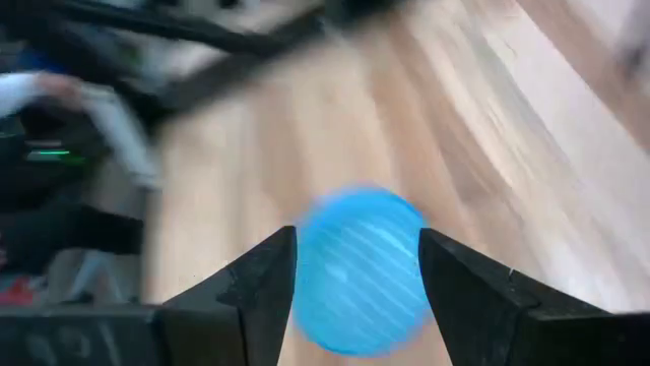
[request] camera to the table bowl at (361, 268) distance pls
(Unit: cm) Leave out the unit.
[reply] 29.3
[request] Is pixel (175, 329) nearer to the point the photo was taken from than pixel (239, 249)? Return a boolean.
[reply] true
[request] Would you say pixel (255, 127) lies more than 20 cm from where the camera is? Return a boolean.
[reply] true
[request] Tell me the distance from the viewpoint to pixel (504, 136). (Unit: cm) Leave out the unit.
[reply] 30.7
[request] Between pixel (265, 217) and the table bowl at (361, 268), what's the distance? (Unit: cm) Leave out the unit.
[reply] 14.4
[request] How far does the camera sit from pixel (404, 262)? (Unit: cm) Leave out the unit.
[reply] 28.3
